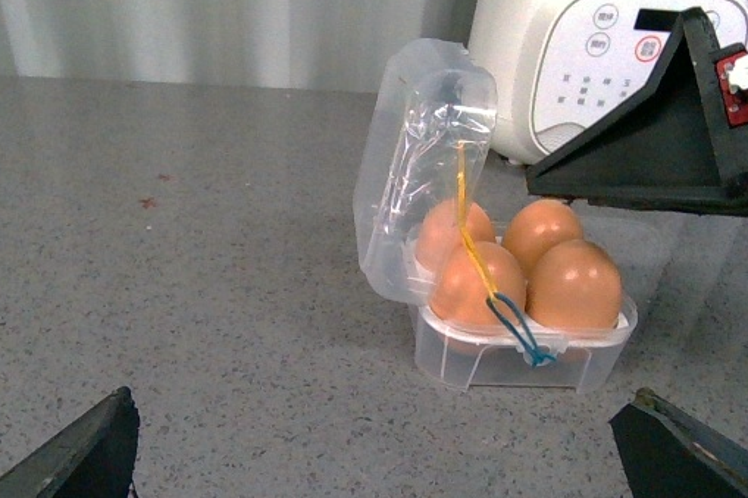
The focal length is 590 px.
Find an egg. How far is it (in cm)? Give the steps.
Position in the image: (575, 288)
Opposite edges: (528, 284), (620, 284)
Size in pixels = 620 − 528 = 92 px
Physical size ≈ 3.9 cm
Depth = focal length × physical size ÷ size in pixels = 590 × 3.9 ÷ 92 = 25.0 cm
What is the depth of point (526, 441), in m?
0.249
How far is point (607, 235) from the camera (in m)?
0.431
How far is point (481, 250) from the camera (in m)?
0.258
